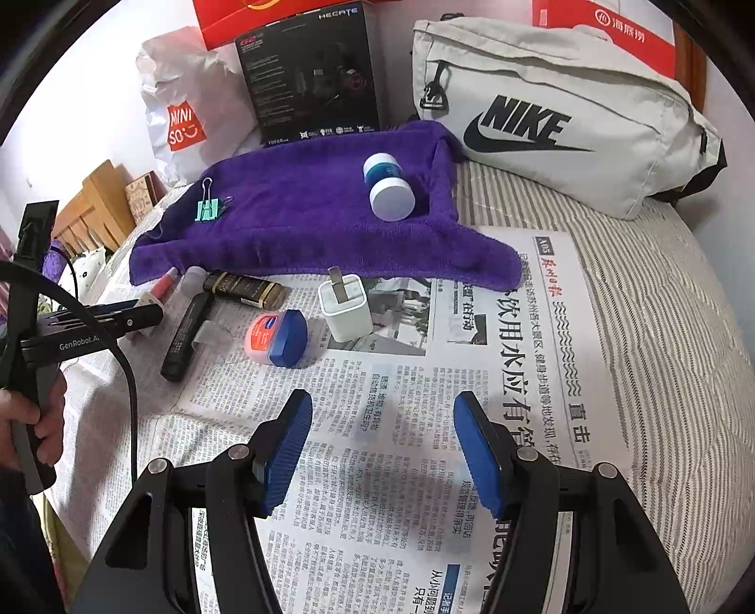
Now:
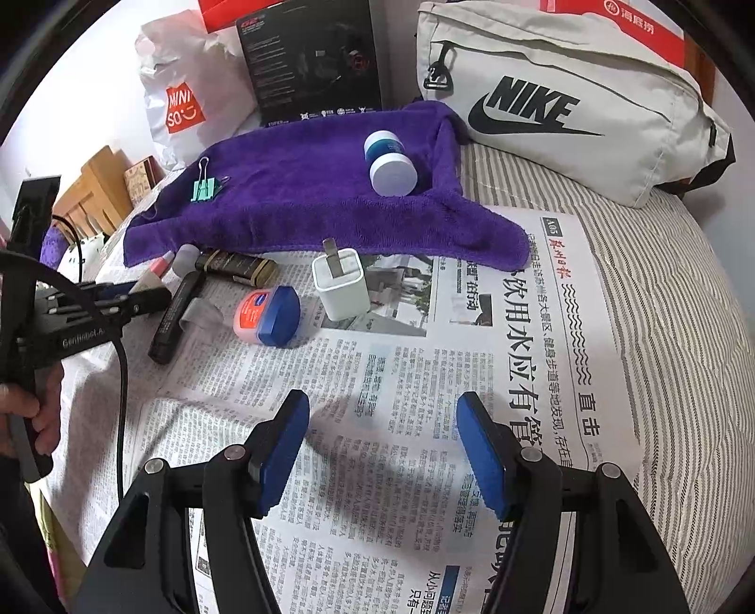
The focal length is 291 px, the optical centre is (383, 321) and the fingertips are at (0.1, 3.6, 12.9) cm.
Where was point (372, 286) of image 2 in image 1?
[374, 308]
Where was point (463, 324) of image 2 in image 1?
[460, 343]
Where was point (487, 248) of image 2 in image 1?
[482, 270]
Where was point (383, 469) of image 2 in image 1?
[388, 477]
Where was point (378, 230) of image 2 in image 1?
[378, 254]
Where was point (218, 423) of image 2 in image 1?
[233, 439]
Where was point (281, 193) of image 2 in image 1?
[284, 215]
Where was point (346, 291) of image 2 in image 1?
[350, 315]
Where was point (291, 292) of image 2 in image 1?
[298, 314]
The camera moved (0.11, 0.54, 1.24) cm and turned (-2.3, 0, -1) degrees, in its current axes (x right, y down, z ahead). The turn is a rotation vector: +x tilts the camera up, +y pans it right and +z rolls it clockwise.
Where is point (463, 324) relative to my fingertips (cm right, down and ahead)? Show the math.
Match in image 1: (460, 343)
Lens distortion: small
Without the rotation = (460, 343) rotated by (2.3, 0, 1) degrees = (460, 333)
Shift in y = 333 − 324 = 9 px, too small to triangulate
Depth by eye ≈ 15.4 cm
Right of the camera = (x − centre x) × depth / focal length = (463 − 383) × 15.4 / 291 = 4.2 cm
Down from the camera = (y − centre y) × depth / focal length = (324 − 321) × 15.4 / 291 = 0.2 cm
Offset = (right, down, depth) − fingertips = (4.2, 0.2, 15.4) − (0.1, 3.6, 12.9) = (4.1, -3.4, 2.5) cm
Is that point where the fingertips would close? no
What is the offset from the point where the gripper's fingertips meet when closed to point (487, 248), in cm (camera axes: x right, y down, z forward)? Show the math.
Match in image 1: (482, 270)
Lens distortion: too large to triangulate
Depth by eye ≈ 16.6 cm
Right of the camera ≈ 6.4 cm
Down from the camera ≈ -4.5 cm
Offset = (right, down, depth) − fingertips = (6.4, -4.5, 16.6) − (0.1, 3.6, 12.9) = (6.3, -8.1, 3.7) cm
Is that point where the fingertips would close? no
